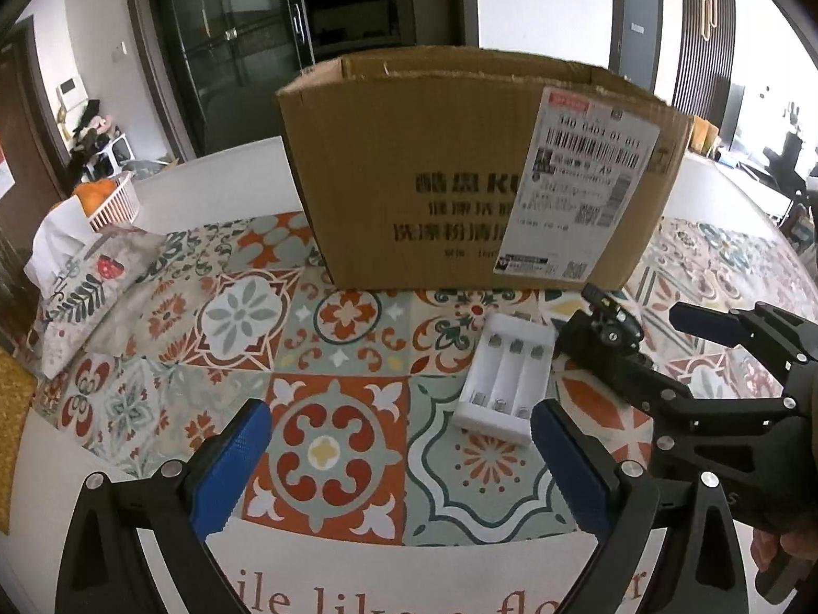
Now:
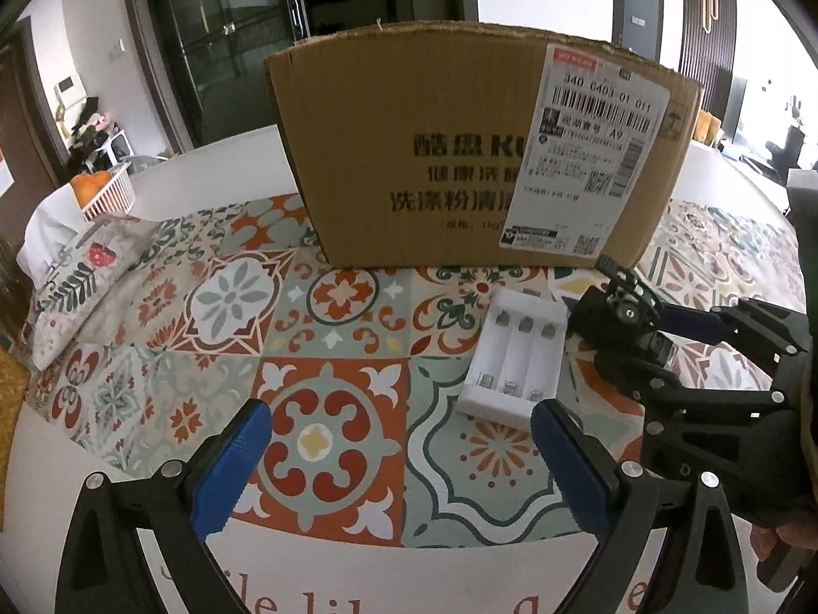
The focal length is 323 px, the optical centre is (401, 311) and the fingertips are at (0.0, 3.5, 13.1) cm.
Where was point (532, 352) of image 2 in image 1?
[521, 372]
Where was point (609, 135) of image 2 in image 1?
[599, 172]
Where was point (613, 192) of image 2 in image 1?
[601, 222]
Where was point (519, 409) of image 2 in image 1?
[508, 424]
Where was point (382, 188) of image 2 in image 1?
[385, 220]
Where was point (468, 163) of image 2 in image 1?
[466, 199]
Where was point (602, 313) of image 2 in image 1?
[588, 335]
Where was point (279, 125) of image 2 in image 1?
[287, 152]
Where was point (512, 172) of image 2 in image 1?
[506, 207]
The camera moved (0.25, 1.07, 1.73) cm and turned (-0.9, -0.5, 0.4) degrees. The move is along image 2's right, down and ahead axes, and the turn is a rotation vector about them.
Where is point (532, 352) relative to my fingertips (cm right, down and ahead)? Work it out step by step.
In image 1: (521, 372)
Lens distortion: too large to triangulate
Depth: about 16.3 cm
Right of the camera: about 7.1 cm
Down from the camera: about 2.2 cm
Offset = (right, down, depth) - fingertips = (7.1, 2.2, 16.3) - (0.0, 3.5, 13.1) = (7.1, -1.3, 3.2) cm
If I closed now, would that point be between the fingertips? no
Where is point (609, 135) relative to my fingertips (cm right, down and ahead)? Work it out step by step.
In image 1: (599, 172)
Lens distortion: too large to triangulate
Depth: about 12.2 cm
Right of the camera: about 10.8 cm
Down from the camera: about -9.1 cm
Offset = (right, down, depth) - fingertips = (10.8, -9.1, 12.2) - (0.0, 3.5, 13.1) = (10.8, -12.6, -0.9) cm
If I closed now, would that point be between the fingertips? no
